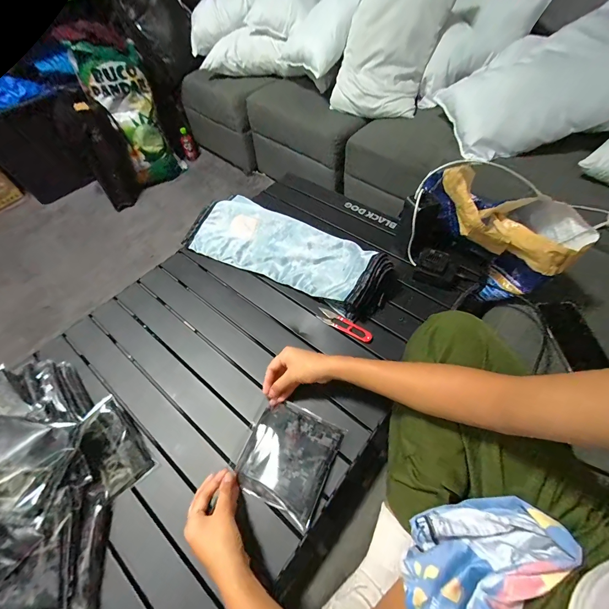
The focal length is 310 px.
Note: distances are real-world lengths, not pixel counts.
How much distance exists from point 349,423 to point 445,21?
3.968ft

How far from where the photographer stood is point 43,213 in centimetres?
146.8

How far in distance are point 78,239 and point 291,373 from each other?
4.899ft

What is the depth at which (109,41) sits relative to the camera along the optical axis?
4.191 feet

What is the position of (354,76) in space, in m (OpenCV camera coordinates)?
(0.172, -0.784, 1.058)

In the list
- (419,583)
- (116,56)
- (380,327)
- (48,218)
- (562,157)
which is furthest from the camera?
(48,218)

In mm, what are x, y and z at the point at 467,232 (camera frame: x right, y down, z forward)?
(315, -139, 593)

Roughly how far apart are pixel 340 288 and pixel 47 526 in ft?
1.780

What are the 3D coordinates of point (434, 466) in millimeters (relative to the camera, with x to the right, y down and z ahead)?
(178, 221, 420)

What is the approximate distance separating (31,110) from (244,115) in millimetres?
943

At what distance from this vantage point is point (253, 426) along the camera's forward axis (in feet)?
1.648

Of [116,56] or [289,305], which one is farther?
[116,56]

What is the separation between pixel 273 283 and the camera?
2.190 ft

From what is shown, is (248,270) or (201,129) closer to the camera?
(248,270)

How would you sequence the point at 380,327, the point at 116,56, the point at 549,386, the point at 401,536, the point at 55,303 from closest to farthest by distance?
the point at 549,386
the point at 401,536
the point at 380,327
the point at 55,303
the point at 116,56

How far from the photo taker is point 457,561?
37.2cm

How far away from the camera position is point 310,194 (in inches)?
32.70

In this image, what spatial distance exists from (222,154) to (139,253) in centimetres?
72.7

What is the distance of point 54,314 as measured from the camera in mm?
1104

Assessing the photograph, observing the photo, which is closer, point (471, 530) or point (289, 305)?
point (471, 530)

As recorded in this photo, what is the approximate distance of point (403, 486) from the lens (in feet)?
1.487

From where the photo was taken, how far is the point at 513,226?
1.938ft

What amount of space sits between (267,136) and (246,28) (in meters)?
0.416
